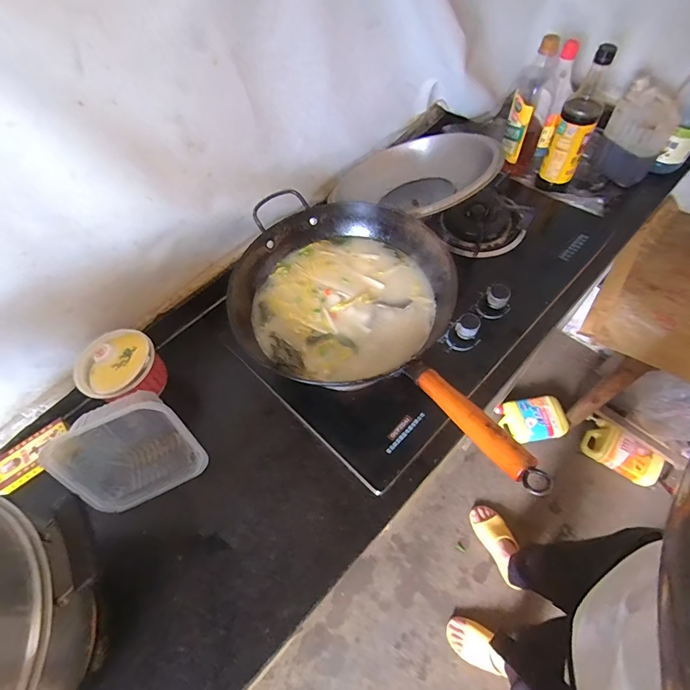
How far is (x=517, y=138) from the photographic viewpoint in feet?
2.782

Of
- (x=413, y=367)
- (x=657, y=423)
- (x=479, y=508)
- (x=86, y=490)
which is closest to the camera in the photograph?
(x=413, y=367)

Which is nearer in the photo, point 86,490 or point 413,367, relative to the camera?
point 413,367

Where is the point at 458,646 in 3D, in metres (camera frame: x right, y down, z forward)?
(0.320, 0.848, 1.066)

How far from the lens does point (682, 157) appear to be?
85.5cm

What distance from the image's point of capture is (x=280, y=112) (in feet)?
2.207

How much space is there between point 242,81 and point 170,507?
65.2cm

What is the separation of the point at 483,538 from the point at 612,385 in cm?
59.6

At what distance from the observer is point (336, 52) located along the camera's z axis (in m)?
0.679

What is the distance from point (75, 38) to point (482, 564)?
1455 millimetres

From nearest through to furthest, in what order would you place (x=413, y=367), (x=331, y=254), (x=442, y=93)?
(x=413, y=367) → (x=331, y=254) → (x=442, y=93)

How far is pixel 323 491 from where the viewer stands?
0.600 metres

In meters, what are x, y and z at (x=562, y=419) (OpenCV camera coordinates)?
(0.749, 0.257, 1.315)

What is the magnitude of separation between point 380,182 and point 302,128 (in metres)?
0.228

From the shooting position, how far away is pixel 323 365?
581mm

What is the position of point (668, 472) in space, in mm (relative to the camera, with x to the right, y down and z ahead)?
(1009, 399, 1182)

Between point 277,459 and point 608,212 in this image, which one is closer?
point 277,459

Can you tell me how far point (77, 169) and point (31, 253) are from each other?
132 mm

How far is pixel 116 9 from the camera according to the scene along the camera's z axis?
0.464 metres

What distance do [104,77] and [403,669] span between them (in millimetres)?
1446

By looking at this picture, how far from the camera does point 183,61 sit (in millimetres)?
536

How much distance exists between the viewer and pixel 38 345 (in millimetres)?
622

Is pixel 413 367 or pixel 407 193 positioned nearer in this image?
pixel 413 367
